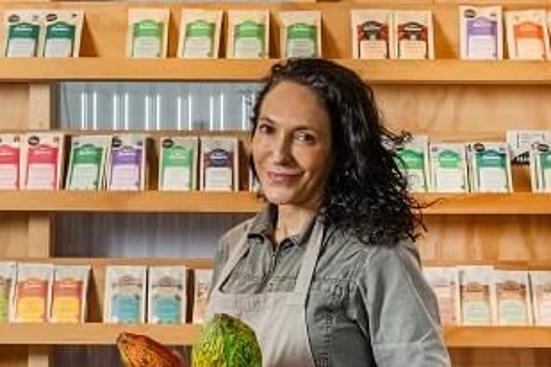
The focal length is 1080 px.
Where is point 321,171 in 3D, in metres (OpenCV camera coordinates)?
(0.07, -0.02, 1.74)

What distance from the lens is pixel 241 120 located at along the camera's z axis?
3.61 meters

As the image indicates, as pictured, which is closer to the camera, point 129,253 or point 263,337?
point 263,337

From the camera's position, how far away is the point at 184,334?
3.23 metres

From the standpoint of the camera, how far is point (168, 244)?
360 cm

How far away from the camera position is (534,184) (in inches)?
129

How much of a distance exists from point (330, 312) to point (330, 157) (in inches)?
9.9

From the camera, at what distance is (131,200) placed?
3247mm

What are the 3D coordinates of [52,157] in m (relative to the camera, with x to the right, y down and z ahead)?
(-0.69, -0.08, 3.34)

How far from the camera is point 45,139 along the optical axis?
336 centimetres

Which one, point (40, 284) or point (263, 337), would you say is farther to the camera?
point (40, 284)

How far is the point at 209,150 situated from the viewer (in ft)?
10.9

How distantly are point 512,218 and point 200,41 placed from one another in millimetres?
1156

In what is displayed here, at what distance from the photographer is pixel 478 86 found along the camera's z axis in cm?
353

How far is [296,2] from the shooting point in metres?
3.44

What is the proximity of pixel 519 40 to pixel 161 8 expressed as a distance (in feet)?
3.71

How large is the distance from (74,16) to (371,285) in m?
2.07

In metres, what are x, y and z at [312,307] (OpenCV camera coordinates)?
(0.06, 0.19, 1.68)

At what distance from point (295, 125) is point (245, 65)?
1.59 metres

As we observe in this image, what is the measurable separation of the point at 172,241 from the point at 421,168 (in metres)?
0.88

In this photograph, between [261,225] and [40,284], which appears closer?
[261,225]
